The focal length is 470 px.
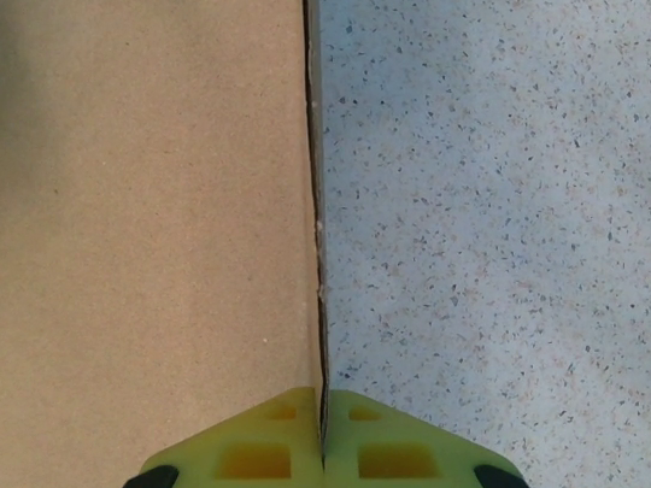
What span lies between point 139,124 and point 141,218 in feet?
0.132

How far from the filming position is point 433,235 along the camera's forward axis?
24.7 cm

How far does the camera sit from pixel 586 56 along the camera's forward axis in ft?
0.895

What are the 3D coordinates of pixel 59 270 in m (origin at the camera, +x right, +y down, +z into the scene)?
(-0.110, 0.011, 0.192)

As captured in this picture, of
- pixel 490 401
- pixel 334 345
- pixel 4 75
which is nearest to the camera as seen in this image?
pixel 4 75

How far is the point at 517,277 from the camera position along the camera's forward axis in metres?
0.260

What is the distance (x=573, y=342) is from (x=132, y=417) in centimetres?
23.4

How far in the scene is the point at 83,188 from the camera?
0.195 metres

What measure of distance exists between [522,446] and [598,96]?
204 mm

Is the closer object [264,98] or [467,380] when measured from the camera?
[264,98]

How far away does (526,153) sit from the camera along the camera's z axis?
0.262m

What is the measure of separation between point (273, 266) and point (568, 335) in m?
0.177

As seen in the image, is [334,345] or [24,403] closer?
[24,403]

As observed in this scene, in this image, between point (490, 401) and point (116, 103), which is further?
point (490, 401)

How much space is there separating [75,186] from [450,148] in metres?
0.181

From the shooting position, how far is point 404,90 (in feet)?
0.797

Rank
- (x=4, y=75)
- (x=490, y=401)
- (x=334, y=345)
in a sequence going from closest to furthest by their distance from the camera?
1. (x=4, y=75)
2. (x=334, y=345)
3. (x=490, y=401)

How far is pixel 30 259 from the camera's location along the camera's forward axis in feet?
0.625

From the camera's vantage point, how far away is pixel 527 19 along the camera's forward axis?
262mm

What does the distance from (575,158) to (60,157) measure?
0.265 m

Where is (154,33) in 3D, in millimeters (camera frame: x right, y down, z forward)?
(-72, -89, 195)

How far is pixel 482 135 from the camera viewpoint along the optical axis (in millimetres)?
255

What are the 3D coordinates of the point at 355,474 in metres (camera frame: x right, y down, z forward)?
(0.004, 0.031, 0.064)
